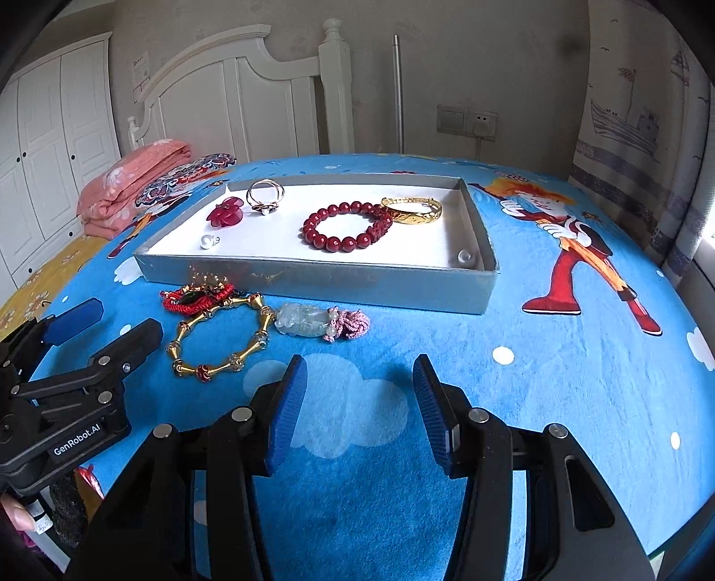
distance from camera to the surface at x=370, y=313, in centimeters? 16.6cm
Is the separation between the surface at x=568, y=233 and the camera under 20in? Yes
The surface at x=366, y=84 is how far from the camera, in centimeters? 66.6cm
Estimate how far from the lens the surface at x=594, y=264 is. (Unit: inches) 7.6in
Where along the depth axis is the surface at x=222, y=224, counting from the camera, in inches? 10.5in
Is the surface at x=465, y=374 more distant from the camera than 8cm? Yes
